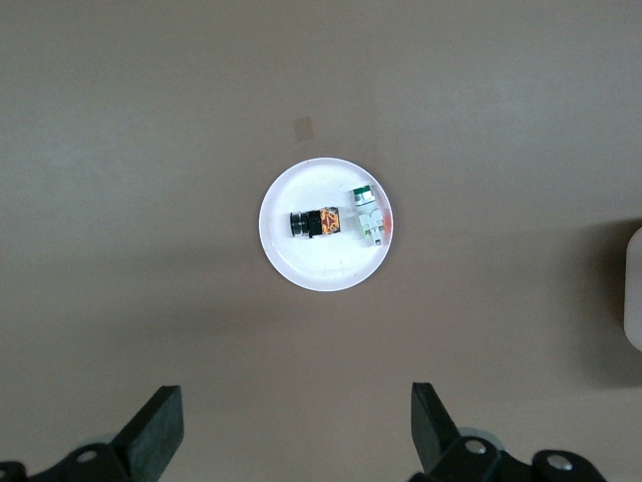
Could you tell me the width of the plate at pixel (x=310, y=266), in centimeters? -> approx. 18.7 centimeters
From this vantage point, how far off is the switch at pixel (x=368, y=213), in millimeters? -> approx. 515 millimeters
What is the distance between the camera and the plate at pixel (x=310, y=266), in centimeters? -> approx. 55.9 centimeters
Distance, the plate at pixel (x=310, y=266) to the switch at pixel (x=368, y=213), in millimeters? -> approx. 116 millimeters
